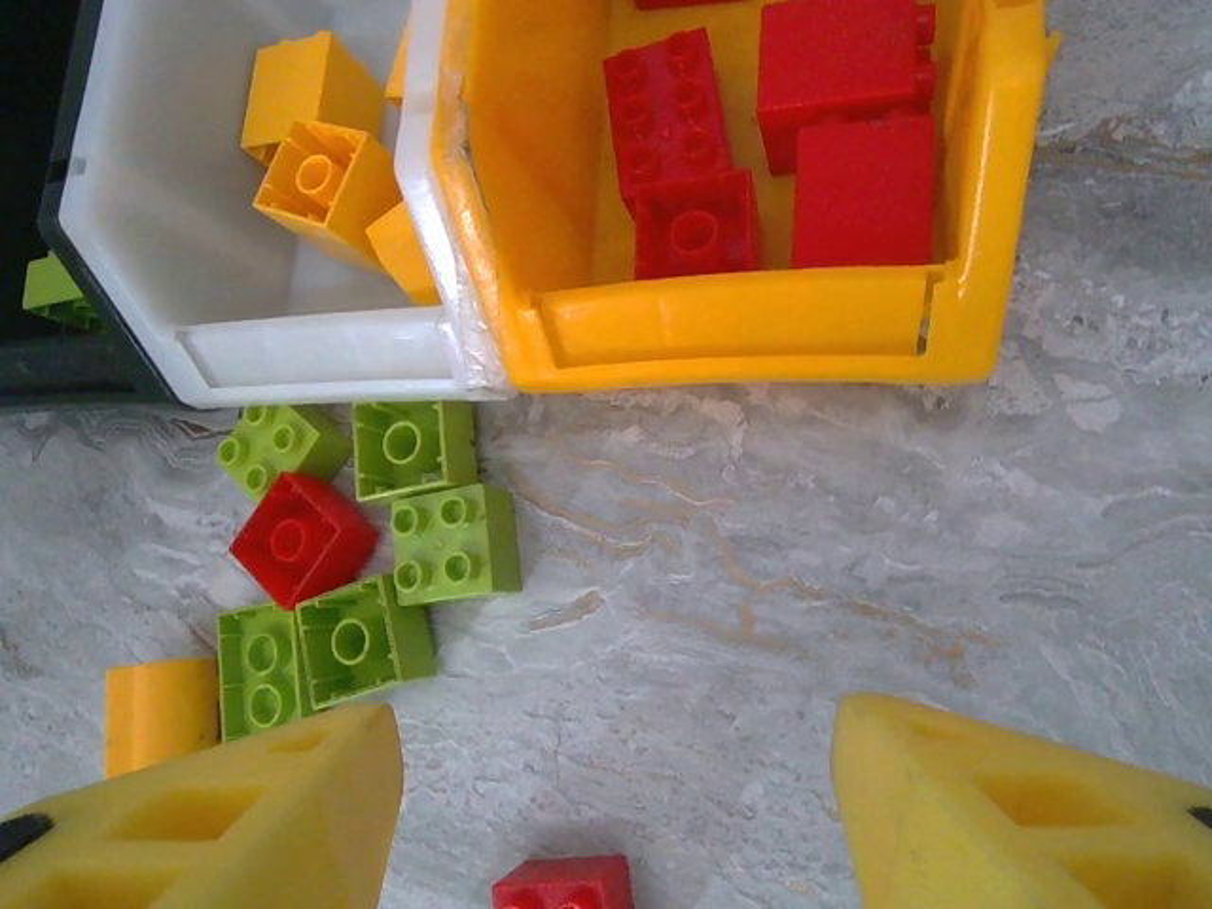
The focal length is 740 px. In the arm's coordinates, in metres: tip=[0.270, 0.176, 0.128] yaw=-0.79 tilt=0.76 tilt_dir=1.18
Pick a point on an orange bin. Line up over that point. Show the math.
Orange bin: at (739, 322)
Where the gripper would land: (765, 683)
Offset right in the picture ≈ 0.007 m, ignoring height (the point only appears left of the landing spot because of the viewpoint)
Offset up in the picture ≈ 0.083 m
Picture right, in the arm's axes = (cos(yaw), sin(yaw)) = (cos(-0.79), sin(-0.79)) = (0.704, -0.710)
Picture up, in the arm's axes = (-sin(yaw), cos(yaw)) = (0.710, 0.704)
Move = offset right × picture right + offset up × picture up = 0.007 × (0.704, -0.710) + 0.083 × (0.710, 0.704) = (0.064, 0.053) m
Target = tip + move = (0.270, 0.176) + (0.064, 0.053) = (0.334, 0.229) m
Distance to move = √(0.064² + 0.053²) = 0.083 m
Lined up to begin with (within 0.02 m)? 0.083 ≥ 0.02, so no
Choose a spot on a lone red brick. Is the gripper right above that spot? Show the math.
Lone red brick: at (563, 883)
Where the gripper would land: (765, 683)
Offset right in the picture ≈ -0.050 m
Offset up in the picture ≈ -0.048 m
Picture right, in the arm's axes = (cos(yaw), sin(yaw)) = (cos(-0.79), sin(-0.79)) = (0.704, -0.710)
Picture up, in the arm's axes = (-sin(yaw), cos(yaw)) = (0.710, 0.704)
Move = offset right × picture right + offset up × picture up = -0.050 × (0.704, -0.710) + (-0.048) × (0.710, 0.704) = (-0.069, 0.002) m
Target = tip + move = (0.270, 0.176) + (-0.069, 0.002) = (0.201, 0.178) m
Distance to move = √((-0.069)² + 0.002²) = 0.069 m
Lined up (within 0.02 m)? 0.069 ≥ 0.02, so no
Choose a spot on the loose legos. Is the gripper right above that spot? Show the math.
Loose legos: at (300, 540)
Where the gripper would land: (765, 683)
Offset right in the picture ≈ -0.135 m
Offset up in the picture ≈ 0.043 m
Picture right, in the arm's axes = (cos(yaw), sin(yaw)) = (cos(-0.79), sin(-0.79)) = (0.704, -0.710)
Picture up, in the arm's axes = (-sin(yaw), cos(yaw)) = (0.710, 0.704)
Move = offset right × picture right + offset up × picture up = -0.135 × (0.704, -0.710) + 0.043 × (0.710, 0.704) = (-0.065, 0.126) m
Target = tip + move = (0.270, 0.176) + (-0.065, 0.126) = (0.205, 0.302) m
Distance to move = √((-0.065)² + 0.126²) = 0.142 m
Lined up (within 0.02 m)? 0.142 ≥ 0.02, so no
